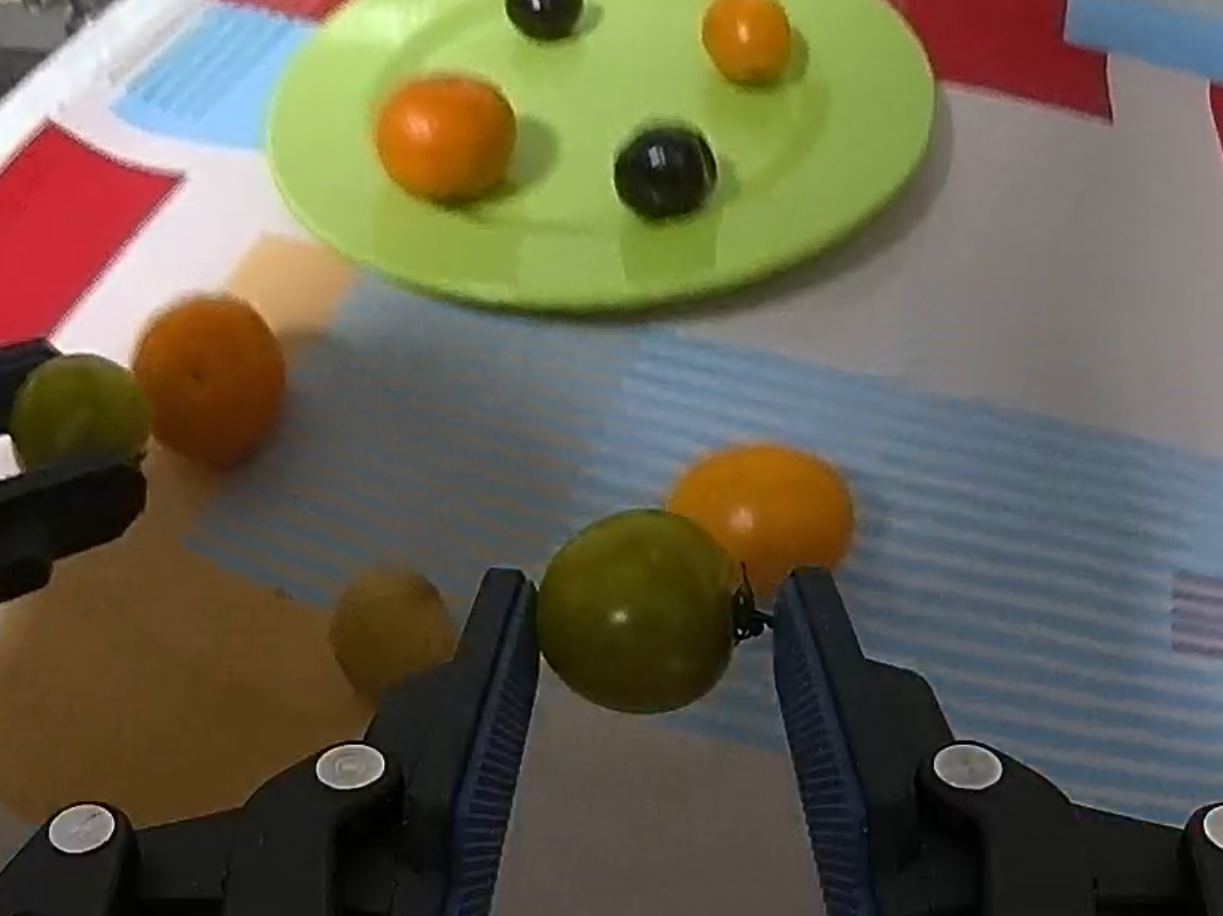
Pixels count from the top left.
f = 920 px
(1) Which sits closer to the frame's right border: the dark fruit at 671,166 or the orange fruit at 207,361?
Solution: The dark fruit.
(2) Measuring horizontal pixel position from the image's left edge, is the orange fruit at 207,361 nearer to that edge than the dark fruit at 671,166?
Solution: Yes.
